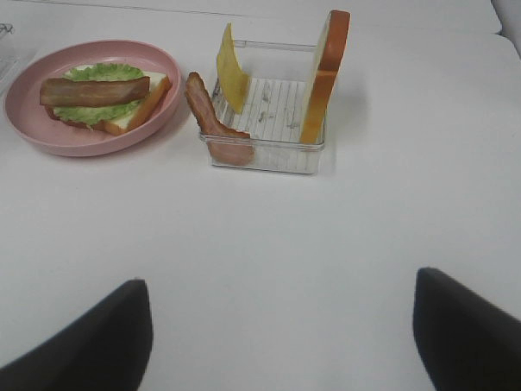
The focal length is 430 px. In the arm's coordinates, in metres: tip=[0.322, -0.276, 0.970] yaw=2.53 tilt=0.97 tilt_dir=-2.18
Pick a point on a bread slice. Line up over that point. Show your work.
Bread slice: at (330, 47)
Spot straight below the gripper: below the image
Offset right in the image ≈ 0.058 m
Offset up in the image ≈ 0.299 m
Image right, in the arm's axes = (cos(yaw), sin(yaw)) = (cos(2.53), sin(2.53)) = (-0.819, 0.574)
Image up, in the arm's axes = (-sin(yaw), cos(yaw)) = (-0.574, -0.819)
Move = offset right × image right + offset up × image up = 0.058 × (-0.819, 0.574) + 0.299 × (-0.574, -0.819) = (-0.219, -0.212) m
New position = tip + move = (0.322, -0.276) + (-0.219, -0.212) = (0.103, -0.488) m
Distance to move = √((-0.219)² + (-0.212)²) = 0.305 m
Lined up before the move (within 0.02 m)? 0.305 ≥ 0.02, so no
